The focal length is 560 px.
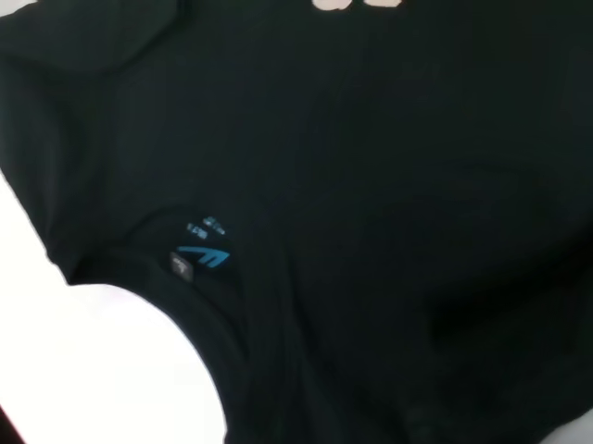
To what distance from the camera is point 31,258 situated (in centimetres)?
44.5

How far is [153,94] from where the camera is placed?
0.365 m

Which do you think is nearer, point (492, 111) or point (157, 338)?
point (492, 111)

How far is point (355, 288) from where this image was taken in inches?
9.58

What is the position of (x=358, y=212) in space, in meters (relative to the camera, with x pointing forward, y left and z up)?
(0.249, -0.025, 0.005)

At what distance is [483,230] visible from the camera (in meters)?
0.211

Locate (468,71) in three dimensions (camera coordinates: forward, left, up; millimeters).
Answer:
(224, -66, 60)

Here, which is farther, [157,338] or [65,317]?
[65,317]

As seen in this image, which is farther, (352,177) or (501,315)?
(352,177)

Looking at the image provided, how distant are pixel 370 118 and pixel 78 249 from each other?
24.0cm

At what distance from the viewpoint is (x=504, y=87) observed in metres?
0.214

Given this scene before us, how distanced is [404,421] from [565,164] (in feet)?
0.372

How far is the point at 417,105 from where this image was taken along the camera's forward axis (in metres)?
0.237

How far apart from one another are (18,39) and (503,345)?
1.587 feet

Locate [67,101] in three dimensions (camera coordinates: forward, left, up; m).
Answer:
(0.434, 0.180, 0.094)

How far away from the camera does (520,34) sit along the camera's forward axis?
21.2 cm

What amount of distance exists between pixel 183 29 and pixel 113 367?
21.5cm

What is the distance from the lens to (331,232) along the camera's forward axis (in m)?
0.256

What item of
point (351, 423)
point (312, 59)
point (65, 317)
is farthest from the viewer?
point (65, 317)

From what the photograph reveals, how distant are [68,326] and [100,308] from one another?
41 mm

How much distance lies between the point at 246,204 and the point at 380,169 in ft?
0.270

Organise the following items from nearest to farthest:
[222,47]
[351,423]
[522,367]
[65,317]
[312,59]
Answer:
[522,367] < [351,423] < [312,59] < [222,47] < [65,317]

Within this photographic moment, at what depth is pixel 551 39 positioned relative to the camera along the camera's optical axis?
8.06 inches
